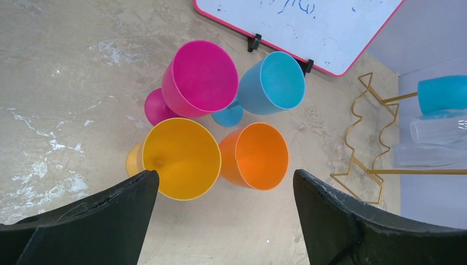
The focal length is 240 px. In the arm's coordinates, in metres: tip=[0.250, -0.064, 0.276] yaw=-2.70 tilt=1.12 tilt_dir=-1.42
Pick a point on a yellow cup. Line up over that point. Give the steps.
Yellow cup: at (177, 152)
Spot straight below the gripper: (144, 181)
Gap right in the picture ≈ 0.025 m
Gap up in the picture ≈ 0.037 m
Picture right, in the arm's axes = (cos(yaw), sin(yaw)) = (cos(-2.70), sin(-2.70)) = (-0.904, -0.427)
Picture up, in the arm's axes = (-sin(yaw), cos(yaw)) = (0.427, -0.904)
Move = gap right · picture right + gap up · picture up = 0.025 · (-0.904, -0.427) + 0.037 · (0.427, -0.904) = (-0.007, -0.044) m
Target = tip + move = (0.250, -0.064) + (-0.007, -0.044) = (0.243, -0.108) m
Length of the move = √((-0.007)² + (-0.044)²) = 0.045 m
Lined up before moving (within 0.02 m)? 0.045 ≥ 0.02, so no
